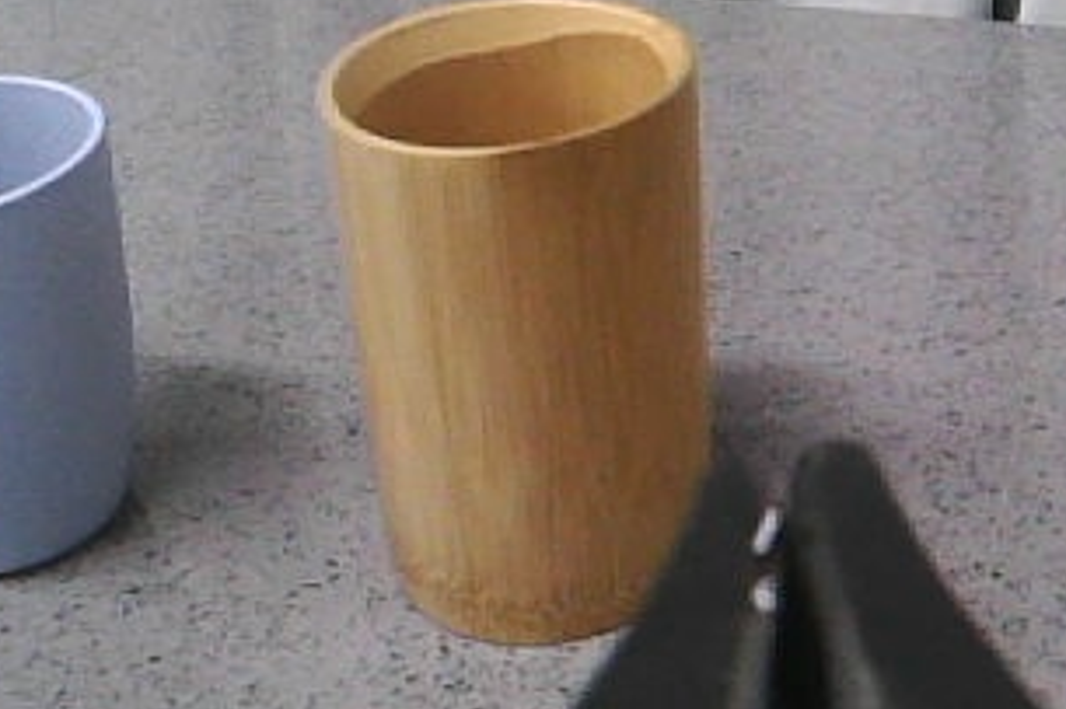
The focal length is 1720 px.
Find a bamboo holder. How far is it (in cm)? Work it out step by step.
Pixel: (564, 441)
Endpoints: (499, 2), (558, 642)
Size in pixels = √((558 - 499)² + (642 - 2)²) = 643 px
Real size ≈ 14.8 cm
Distance = focal length · real size / size in pixels = 1720 · 14.8 / 643 = 39.6 cm
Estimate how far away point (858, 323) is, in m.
0.512
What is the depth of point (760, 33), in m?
0.704
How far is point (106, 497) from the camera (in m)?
0.429
